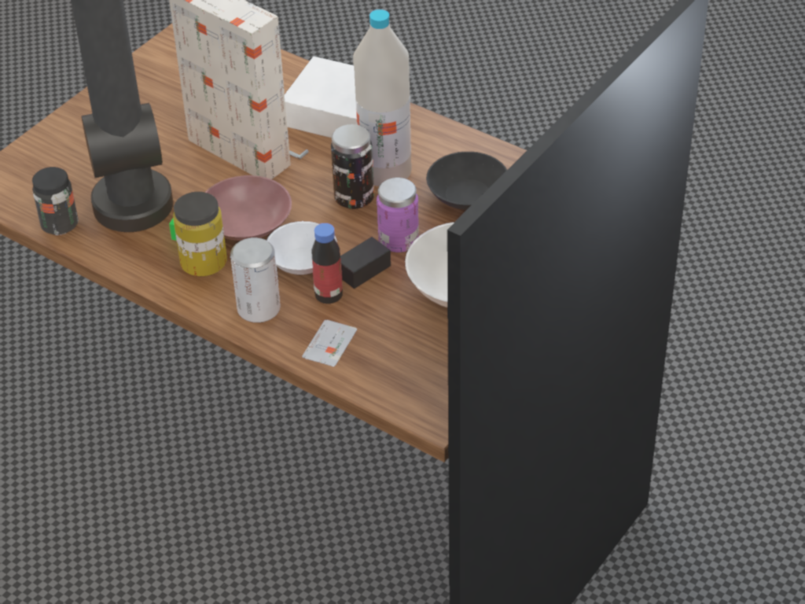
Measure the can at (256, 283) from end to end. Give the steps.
Actual size: about 13.2 cm
Endpoints: (250, 238), (261, 321)
Size in the image = sqrt((261 - 250)^2 + (321 - 238)^2) = 84 px
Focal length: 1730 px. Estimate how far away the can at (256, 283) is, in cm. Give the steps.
Depth = focal length * actual size / size in the image = 1730 * 13.2 / 84 = 271.9 cm
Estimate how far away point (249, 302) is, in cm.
261.4
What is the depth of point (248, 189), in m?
2.846
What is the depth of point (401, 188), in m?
2.699
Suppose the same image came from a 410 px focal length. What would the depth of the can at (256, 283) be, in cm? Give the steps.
Depth = focal length * actual size / size in the image = 410 * 13.2 / 84 = 64.4 cm
